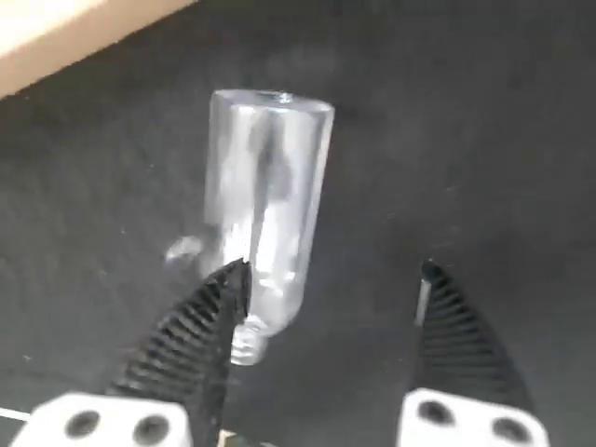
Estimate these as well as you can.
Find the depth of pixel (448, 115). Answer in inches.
6.3
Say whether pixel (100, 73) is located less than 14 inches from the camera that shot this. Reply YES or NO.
YES.
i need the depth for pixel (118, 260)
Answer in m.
0.193
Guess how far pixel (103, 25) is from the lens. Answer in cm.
13.7
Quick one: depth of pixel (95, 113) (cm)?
16.7
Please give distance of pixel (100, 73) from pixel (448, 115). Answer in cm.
13.3
